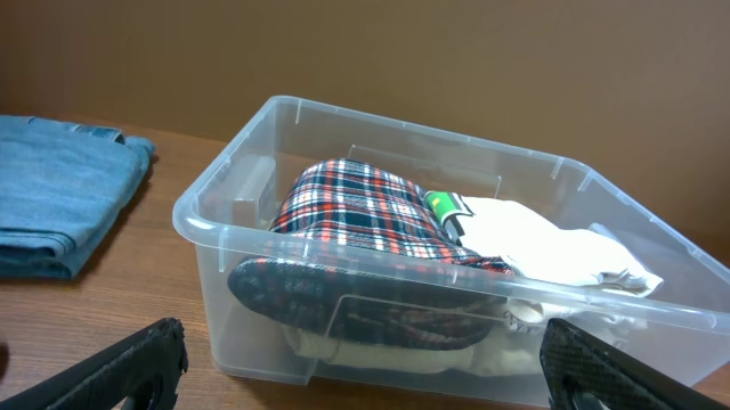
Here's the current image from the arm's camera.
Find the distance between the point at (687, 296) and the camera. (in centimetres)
~29.1 centimetres
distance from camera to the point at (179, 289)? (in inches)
~12.6 inches
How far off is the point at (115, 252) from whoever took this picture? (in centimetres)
~33.9 centimetres
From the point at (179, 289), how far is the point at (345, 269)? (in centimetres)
~20.1 centimetres
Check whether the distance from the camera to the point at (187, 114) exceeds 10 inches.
Yes
